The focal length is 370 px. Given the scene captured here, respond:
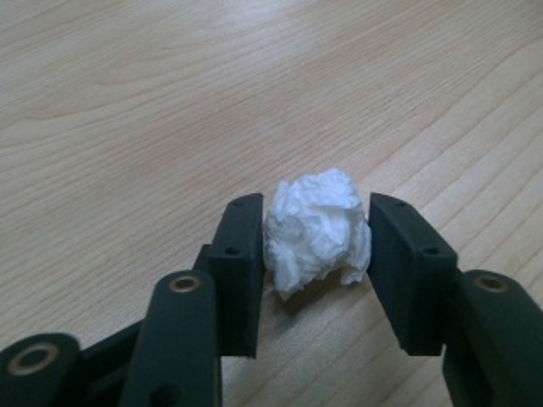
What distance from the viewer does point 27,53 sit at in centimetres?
16.9

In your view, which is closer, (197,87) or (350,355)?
(350,355)

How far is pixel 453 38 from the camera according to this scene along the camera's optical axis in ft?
0.545

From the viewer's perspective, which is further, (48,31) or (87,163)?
(48,31)

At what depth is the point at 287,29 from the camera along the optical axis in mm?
171

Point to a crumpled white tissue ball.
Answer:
[318, 233]

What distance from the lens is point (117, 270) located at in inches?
4.83

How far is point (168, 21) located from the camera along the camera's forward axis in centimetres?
17.6

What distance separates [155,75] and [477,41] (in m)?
0.145

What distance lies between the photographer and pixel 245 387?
106 mm

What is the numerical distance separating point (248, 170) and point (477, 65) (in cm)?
11.2

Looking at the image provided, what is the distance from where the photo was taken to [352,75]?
15.7 cm

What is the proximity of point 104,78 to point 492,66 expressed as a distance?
16.9 cm

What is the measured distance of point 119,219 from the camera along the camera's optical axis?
13.1 cm

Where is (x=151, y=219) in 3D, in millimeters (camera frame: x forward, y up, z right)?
(130, -6, -42)

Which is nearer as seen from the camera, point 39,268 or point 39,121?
point 39,268

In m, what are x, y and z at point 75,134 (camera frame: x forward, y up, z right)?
(0.147, 0.027, -0.078)

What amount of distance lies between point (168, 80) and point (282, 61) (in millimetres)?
50
